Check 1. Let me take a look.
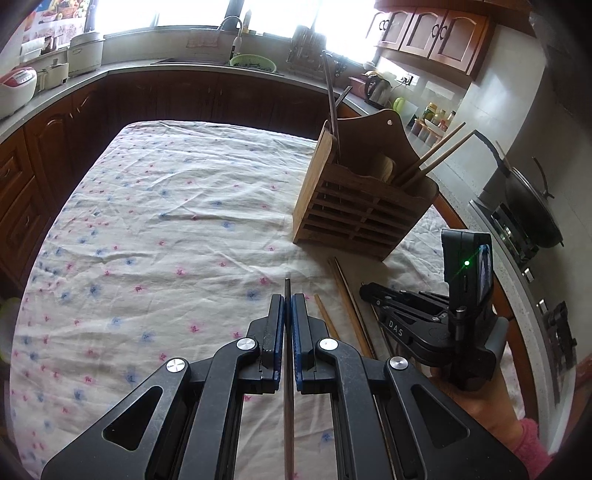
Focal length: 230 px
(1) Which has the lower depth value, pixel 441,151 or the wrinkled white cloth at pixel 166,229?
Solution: The wrinkled white cloth at pixel 166,229.
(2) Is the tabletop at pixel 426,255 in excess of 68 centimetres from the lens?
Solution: No.
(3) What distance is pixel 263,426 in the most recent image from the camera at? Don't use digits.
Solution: Fourteen centimetres.
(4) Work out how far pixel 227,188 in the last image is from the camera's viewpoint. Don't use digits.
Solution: Thirty-two centimetres.
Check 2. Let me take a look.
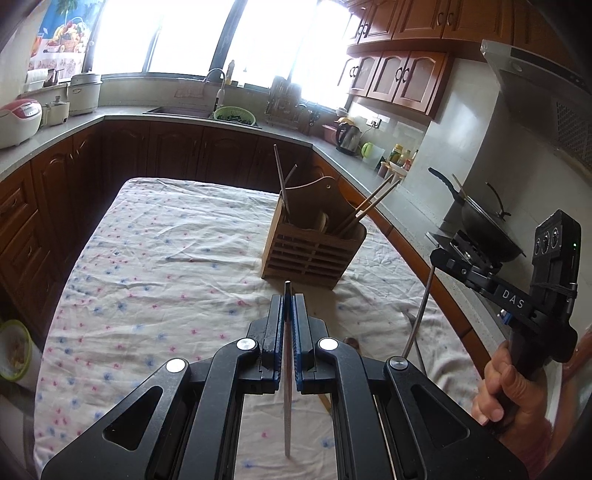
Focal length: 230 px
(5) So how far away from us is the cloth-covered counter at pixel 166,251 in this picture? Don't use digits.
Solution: Thirty-seven centimetres.
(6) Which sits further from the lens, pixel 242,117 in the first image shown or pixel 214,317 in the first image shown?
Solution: Pixel 242,117 in the first image shown.
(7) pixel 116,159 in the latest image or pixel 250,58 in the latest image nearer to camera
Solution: Pixel 116,159 in the latest image.
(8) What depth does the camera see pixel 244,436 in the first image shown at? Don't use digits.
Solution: Thirteen centimetres.
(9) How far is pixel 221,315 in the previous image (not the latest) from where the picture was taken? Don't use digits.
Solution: Twenty centimetres.
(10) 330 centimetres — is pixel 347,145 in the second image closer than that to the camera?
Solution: Yes.
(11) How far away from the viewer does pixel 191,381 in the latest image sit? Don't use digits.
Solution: Six centimetres.
